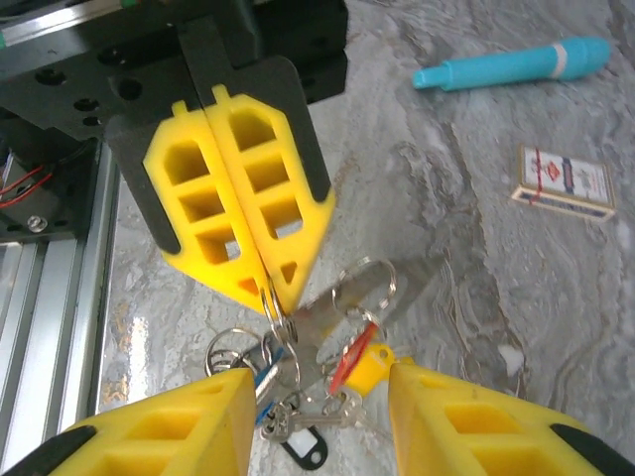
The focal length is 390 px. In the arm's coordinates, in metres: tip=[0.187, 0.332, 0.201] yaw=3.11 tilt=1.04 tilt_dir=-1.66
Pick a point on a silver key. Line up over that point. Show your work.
Silver key: at (345, 410)
Spot straight below the gripper: (297, 455)
Gap right in the picture ~ 0.032 m
Gap up in the picture ~ 0.027 m
Picture right, in the arm's axes = (cos(yaw), sin(yaw)) = (cos(3.11), sin(3.11)) = (-1.000, 0.032)
Picture up, in the arm's axes = (-sin(yaw), cos(yaw)) = (-0.032, -1.000)
Move = gap right * picture right + gap up * picture up = 0.032 * (-1.000, 0.032) + 0.027 * (-0.032, -1.000) = (-0.033, -0.026) m
Goal = tip + move = (0.187, 0.332) + (-0.033, -0.026) = (0.154, 0.306) m
Length of the move = sqrt((-0.033)**2 + (-0.026)**2) = 0.042 m
Lined up before moving (within 0.02 m)? 0.042 >= 0.02, so no
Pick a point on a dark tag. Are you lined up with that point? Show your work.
Dark tag: at (310, 453)
Spot straight below the gripper: (297, 455)
Gap right in the picture ~ 0.008 m
Gap up in the picture ~ 0.001 m
Picture right, in the arm's axes = (cos(yaw), sin(yaw)) = (cos(3.11), sin(3.11)) = (-1.000, 0.032)
Picture up, in the arm's axes = (-sin(yaw), cos(yaw)) = (-0.032, -1.000)
Move = gap right * picture right + gap up * picture up = 0.008 * (-1.000, 0.032) + 0.001 * (-0.032, -1.000) = (-0.008, -0.001) m
Goal = tip + move = (0.187, 0.332) + (-0.008, -0.001) = (0.179, 0.331) m
Length of the move = sqrt((-0.008)**2 + (-0.001)**2) = 0.008 m
Lined up (within 0.02 m)? 0.008 < 0.02, so yes
